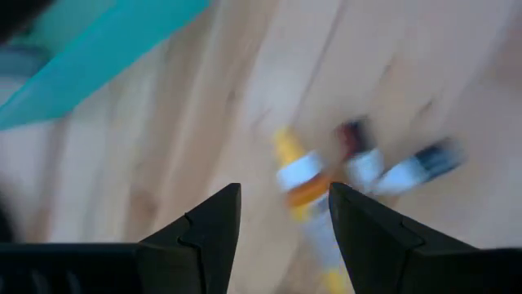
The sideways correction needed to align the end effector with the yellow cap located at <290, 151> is 8 millimeters right.
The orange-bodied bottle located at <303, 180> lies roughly 64 millimeters from the fingertips.
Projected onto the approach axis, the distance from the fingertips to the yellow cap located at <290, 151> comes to 71 millimeters.
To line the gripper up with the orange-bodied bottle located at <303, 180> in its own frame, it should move 16 millimeters right and 22 millimeters down.
